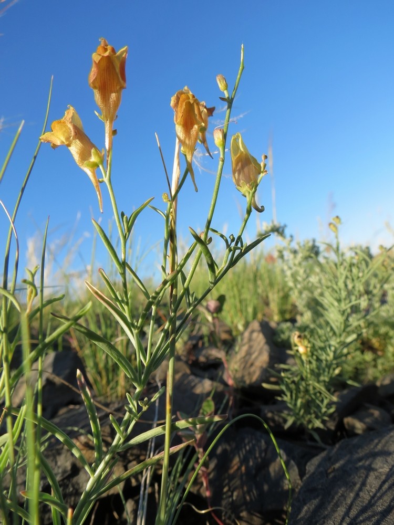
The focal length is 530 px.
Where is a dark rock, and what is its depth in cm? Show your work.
Pixel: (54, 382)
Opposite edges: (14, 406), (79, 358)
Size in pixels = sqrt((79 - 14)**2 + (406 - 358)**2) = 81 px
Real size ~ 5.6 cm
Depth = focal length * real size / size in pixels = 530 * 5.6 / 81 = 36.6 cm
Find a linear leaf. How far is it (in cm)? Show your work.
Pixel: (174, 429)
Opposite edges: (119, 449), (225, 414)
Size in pixels = sqrt((225 - 119)**2 + (449 - 414)**2) = 112 px
Real size ~ 3.0 cm
Depth = focal length * real size / size in pixels = 530 * 3.0 / 112 = 14.2 cm
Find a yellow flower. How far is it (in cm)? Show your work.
Pixel: (107, 83)
Opposite edges: (107, 42), (107, 150)
Size in pixels = 150 - 42 = 108 px
Real size ~ 2.9 cm
Depth = focal length * real size / size in pixels = 530 * 2.9 / 108 = 14.2 cm
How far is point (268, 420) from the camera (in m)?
0.290
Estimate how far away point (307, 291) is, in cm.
42.1
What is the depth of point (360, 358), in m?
0.380
